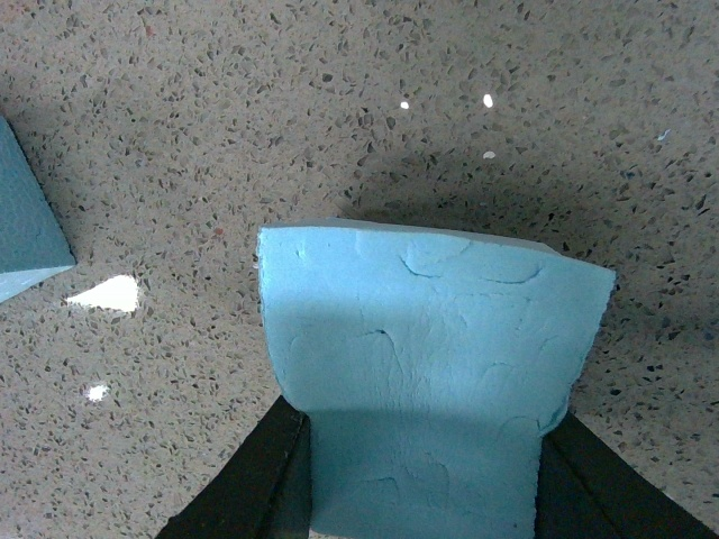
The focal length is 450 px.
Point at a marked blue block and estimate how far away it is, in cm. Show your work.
Pixel: (428, 347)
Opposite edges: (275, 371), (568, 401)
Apparent size = √((568 - 275)² + (401 - 371)²) = 295 px
Actual size ≈ 5.1 cm
Distance = focal length × actual size / apparent size = 450 × 5.1 / 295 = 7.8 cm
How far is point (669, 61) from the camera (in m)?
0.117
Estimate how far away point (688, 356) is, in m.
0.127
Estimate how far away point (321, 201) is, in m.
0.142
